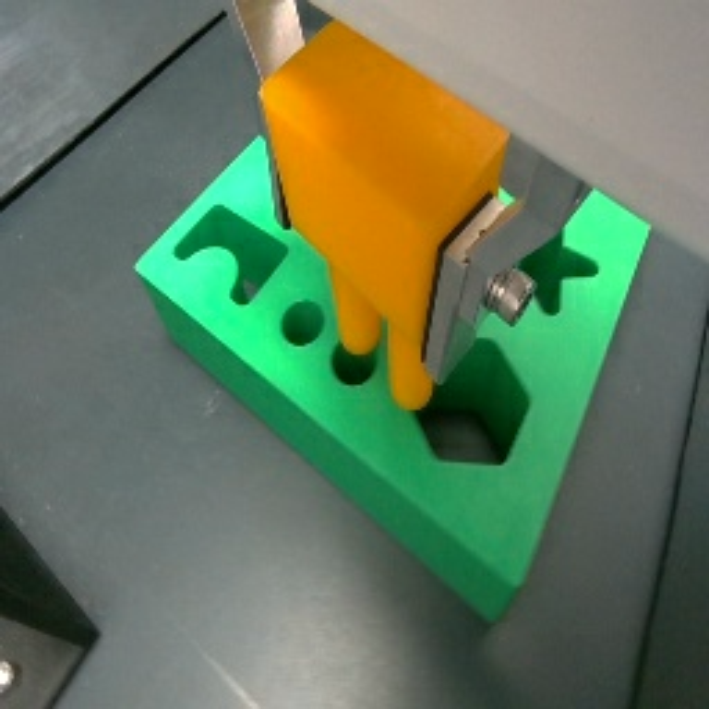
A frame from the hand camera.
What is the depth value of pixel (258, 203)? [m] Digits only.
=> 0.260
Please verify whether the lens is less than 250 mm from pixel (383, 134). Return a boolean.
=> true
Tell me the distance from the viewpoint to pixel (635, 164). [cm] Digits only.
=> 6.0
